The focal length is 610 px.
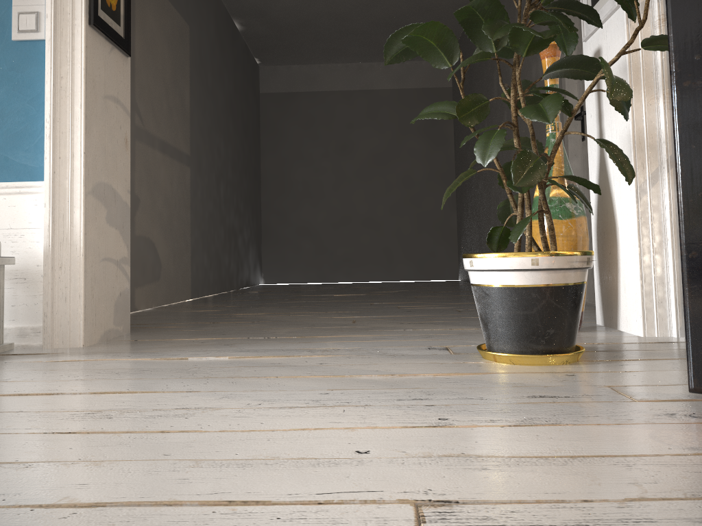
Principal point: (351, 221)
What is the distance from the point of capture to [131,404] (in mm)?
1246

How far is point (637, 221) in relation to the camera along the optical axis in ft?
6.91

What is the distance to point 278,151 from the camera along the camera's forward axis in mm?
8278

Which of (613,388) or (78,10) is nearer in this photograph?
(613,388)

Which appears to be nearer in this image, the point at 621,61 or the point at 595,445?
the point at 595,445

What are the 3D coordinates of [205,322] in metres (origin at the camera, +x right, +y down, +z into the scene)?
(-0.71, 0.49, 2.96)

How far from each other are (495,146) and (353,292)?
3978 mm

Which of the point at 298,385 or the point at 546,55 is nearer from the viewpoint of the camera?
the point at 298,385

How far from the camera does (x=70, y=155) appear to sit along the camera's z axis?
218 cm

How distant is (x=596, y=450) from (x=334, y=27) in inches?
264

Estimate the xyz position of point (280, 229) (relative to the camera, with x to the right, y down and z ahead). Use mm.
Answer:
(-951, 111, 8210)

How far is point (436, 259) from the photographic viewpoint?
8.12 metres

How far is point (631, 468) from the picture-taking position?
80 centimetres

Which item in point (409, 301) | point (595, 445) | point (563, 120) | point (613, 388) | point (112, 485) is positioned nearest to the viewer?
point (112, 485)

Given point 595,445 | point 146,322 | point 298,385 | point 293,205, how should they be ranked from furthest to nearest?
point 293,205 > point 146,322 > point 298,385 > point 595,445

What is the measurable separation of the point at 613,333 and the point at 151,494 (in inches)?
74.1

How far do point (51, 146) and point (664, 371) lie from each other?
2055 mm

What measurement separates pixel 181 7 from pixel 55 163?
3.09 meters

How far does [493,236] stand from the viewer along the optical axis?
73.1 inches

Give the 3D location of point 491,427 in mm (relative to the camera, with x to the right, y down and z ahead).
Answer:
(233, 343, 1008)

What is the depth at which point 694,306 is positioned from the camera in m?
1.18

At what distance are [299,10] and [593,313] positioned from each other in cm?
483

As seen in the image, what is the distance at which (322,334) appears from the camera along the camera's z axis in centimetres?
235
